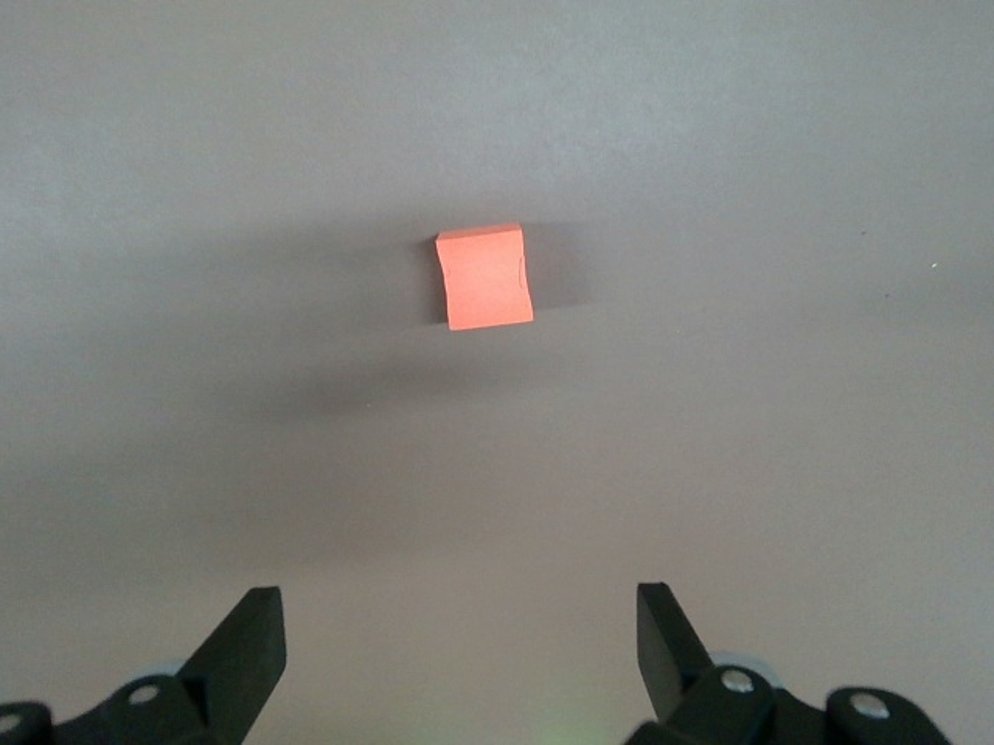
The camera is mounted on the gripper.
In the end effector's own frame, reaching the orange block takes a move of 0 millimetres to the right, 109 millimetres up and 267 millimetres forward.
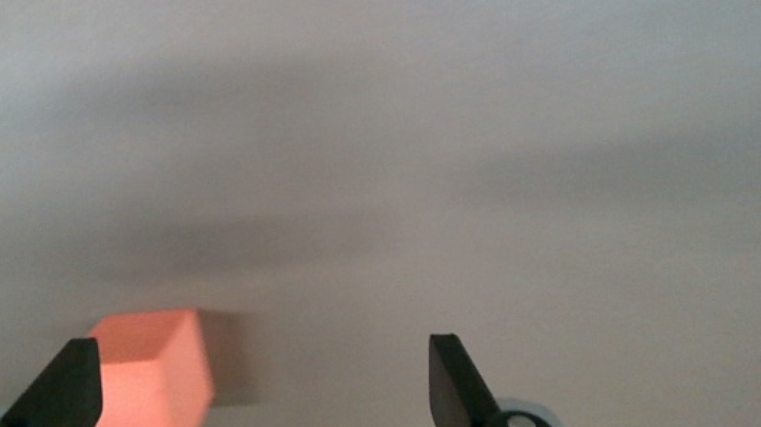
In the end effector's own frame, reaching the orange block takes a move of 62 millimetres to the left, 72 millimetres down and 109 millimetres forward.
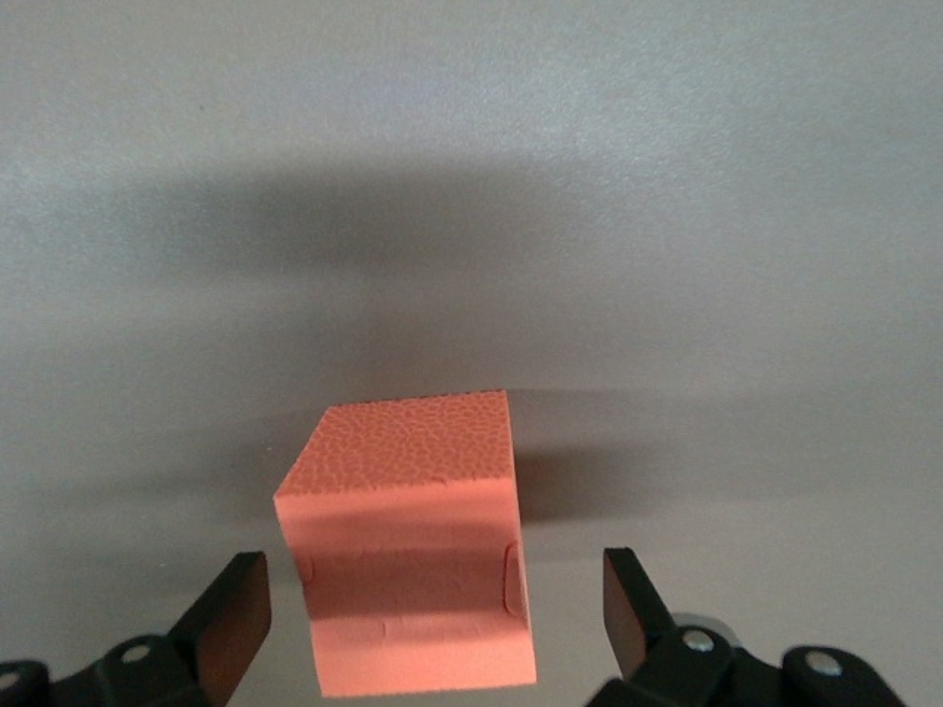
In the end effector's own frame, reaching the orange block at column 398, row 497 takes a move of 7 millimetres to the left, 31 millimetres up and 29 millimetres back.
